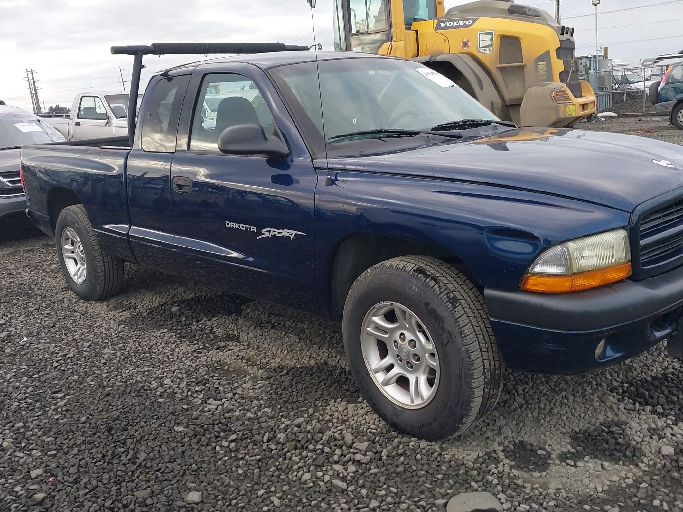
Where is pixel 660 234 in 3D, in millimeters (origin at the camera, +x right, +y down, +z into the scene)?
(1303, -87, 2537)

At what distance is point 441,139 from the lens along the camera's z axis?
339cm

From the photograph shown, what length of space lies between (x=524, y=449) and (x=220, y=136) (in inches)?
82.4

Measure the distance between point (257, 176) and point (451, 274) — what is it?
130 cm

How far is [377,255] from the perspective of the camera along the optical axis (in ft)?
10.3

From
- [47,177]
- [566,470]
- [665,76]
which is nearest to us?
[566,470]

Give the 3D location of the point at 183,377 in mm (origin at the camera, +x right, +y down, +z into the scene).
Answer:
(-913, 699, 3705)

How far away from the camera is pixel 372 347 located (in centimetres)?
296

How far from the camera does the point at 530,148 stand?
118 inches

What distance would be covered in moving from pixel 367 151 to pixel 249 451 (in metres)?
1.57

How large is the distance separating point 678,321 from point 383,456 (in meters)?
1.41

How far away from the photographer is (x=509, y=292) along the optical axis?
2.45 m

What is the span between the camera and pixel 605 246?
7.80 feet

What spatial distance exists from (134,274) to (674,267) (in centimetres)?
457

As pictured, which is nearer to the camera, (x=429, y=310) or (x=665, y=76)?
(x=429, y=310)

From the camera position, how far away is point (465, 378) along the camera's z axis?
8.32 feet

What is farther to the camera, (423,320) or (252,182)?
(252,182)

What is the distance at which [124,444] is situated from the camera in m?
3.01

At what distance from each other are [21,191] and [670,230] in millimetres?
6997

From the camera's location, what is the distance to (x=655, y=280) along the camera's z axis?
2534 millimetres

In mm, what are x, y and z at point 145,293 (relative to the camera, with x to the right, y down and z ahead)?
(-1629, 314, 5320)

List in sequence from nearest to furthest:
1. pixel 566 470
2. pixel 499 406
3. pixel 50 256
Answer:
pixel 566 470 → pixel 499 406 → pixel 50 256

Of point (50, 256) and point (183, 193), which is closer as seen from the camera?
point (183, 193)
